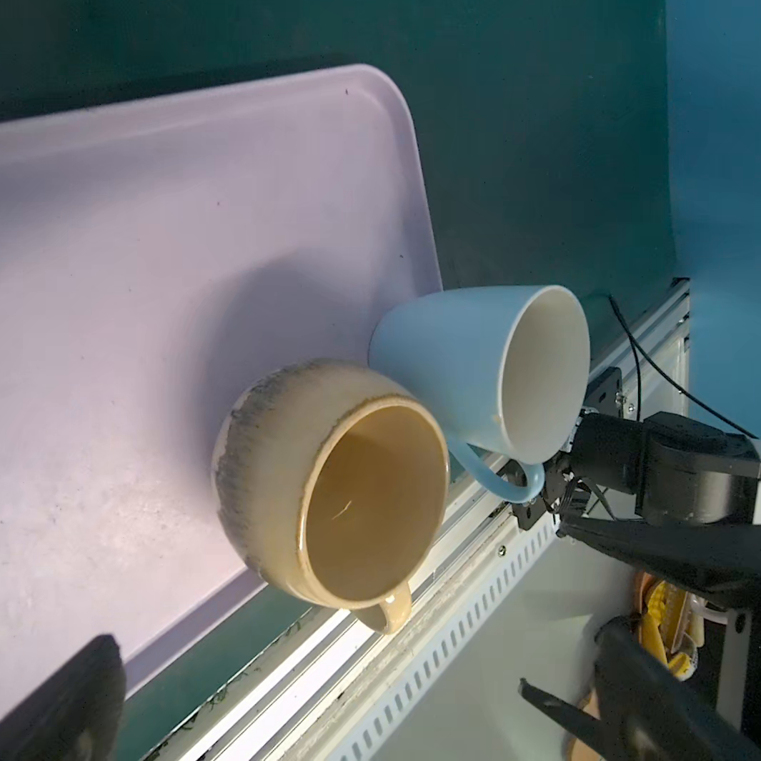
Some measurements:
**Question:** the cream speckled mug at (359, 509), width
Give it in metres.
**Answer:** 0.109 m

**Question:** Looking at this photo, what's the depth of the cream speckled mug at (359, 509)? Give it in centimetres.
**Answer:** 25.0 cm

